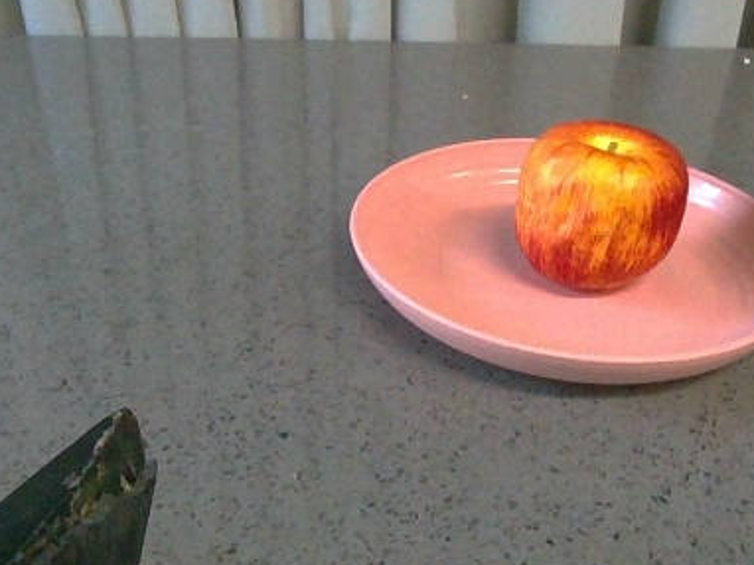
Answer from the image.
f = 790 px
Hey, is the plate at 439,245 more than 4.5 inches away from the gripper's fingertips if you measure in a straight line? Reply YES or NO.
YES
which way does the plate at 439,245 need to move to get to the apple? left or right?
right
